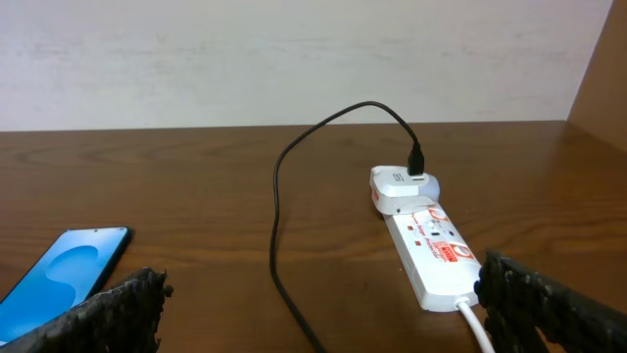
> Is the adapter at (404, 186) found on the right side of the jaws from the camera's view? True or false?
true
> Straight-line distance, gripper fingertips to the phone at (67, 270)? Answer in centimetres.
31.8cm
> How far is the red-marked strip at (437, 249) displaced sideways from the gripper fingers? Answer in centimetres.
11.9cm right
